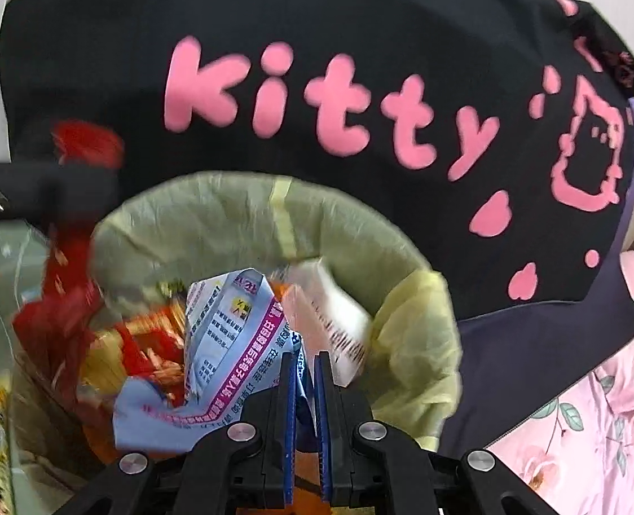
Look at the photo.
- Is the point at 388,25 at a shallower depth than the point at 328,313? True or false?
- false
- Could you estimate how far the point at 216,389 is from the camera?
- Somewhere near 11.3 centimetres.
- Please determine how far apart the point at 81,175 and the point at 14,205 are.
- Estimated: 2.3 centimetres.
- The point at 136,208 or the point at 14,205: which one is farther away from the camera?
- The point at 136,208.
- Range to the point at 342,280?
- Roughly 18.6 centimetres.
